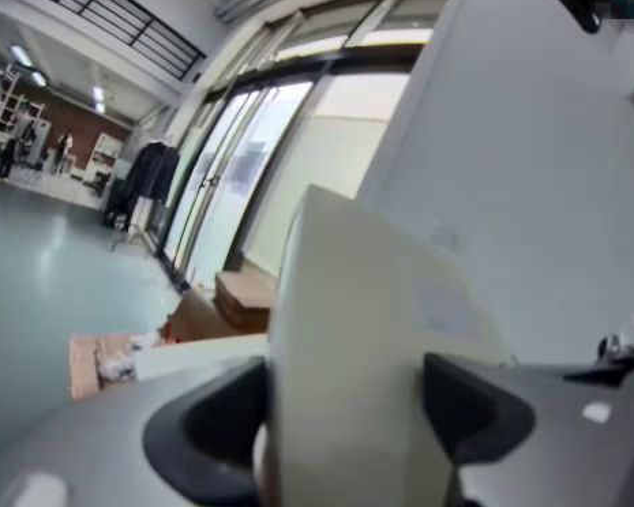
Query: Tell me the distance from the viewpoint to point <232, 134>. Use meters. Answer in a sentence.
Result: The estimated depth of point <232, 134> from the camera is 1.983 meters.
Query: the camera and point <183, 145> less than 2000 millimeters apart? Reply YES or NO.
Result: NO
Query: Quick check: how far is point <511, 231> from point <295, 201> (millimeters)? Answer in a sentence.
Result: Going straight from point <511, 231> to point <295, 201> covers 1241 millimeters.
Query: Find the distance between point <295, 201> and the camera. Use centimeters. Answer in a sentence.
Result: The range from the camera to point <295, 201> is 141.1 centimeters.
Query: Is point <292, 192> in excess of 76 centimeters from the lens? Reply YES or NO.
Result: YES
